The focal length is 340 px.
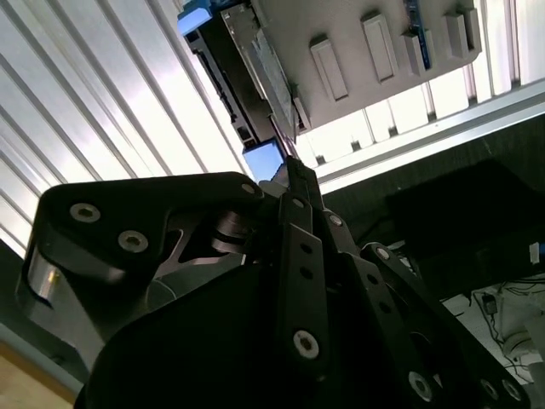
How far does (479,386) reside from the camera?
0.240ft

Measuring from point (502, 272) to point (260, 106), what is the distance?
112.2 centimetres

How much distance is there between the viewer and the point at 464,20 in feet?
0.876

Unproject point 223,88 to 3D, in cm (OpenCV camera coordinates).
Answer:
(-2.5, -5.9, 17.4)

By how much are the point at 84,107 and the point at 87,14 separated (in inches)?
3.39

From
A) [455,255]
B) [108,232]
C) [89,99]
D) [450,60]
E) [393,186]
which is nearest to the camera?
[108,232]

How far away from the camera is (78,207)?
77 mm

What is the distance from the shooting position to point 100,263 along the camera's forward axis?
69mm

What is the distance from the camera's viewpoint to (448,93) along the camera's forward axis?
320mm

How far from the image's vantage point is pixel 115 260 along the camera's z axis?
0.070 meters

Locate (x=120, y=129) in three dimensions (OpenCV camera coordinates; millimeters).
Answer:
(-156, -76, 347)

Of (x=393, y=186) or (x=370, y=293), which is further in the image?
(x=393, y=186)

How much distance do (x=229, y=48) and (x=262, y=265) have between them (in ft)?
0.384

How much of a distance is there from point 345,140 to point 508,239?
33.64 inches

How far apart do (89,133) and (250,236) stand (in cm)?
31.1

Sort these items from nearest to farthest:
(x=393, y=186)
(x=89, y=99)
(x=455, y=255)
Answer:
(x=89, y=99) < (x=455, y=255) < (x=393, y=186)

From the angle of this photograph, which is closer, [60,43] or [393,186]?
[60,43]

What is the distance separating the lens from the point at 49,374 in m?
0.684

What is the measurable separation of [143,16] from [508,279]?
1.189 meters

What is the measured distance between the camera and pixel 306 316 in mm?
69

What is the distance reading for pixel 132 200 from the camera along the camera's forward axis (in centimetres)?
8.6

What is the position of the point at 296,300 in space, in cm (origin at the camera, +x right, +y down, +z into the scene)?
(0.5, 2.1, 7.2)

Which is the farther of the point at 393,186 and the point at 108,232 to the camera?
the point at 393,186
